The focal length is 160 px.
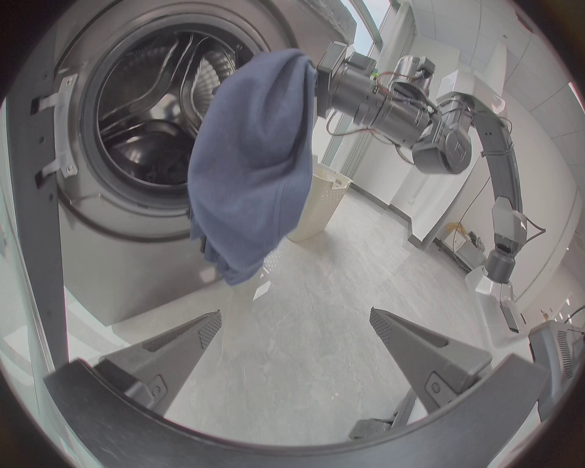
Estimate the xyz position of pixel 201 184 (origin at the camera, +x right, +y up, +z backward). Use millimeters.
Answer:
(-67, 37, -106)

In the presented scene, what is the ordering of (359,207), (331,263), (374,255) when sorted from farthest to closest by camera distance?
(359,207) > (374,255) > (331,263)

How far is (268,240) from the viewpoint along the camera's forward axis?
0.434 feet

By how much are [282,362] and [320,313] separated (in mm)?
222

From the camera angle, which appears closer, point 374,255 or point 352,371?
point 352,371

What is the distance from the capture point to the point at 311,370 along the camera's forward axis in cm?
36.2

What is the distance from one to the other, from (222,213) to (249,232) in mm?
26

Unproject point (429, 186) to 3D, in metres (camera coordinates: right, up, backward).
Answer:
(2.083, 0.708, -1.852)

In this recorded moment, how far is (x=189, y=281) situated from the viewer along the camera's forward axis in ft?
1.252

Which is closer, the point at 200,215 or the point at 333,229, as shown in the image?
the point at 200,215

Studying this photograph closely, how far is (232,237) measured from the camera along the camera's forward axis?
0.410 feet

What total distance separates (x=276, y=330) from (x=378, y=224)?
4.939ft

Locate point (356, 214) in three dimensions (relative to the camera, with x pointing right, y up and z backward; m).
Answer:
(0.637, 0.186, -1.486)

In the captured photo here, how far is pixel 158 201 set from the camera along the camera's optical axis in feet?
0.726

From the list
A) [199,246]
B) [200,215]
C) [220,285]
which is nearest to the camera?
[200,215]

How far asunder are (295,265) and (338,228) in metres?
0.572

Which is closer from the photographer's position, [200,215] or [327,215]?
[200,215]

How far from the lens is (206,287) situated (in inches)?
17.99

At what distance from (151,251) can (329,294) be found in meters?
0.604

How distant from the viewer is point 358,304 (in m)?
0.614

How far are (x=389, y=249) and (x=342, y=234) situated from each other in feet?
1.564

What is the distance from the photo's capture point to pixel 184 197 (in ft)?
0.880

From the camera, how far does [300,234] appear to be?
2.561ft
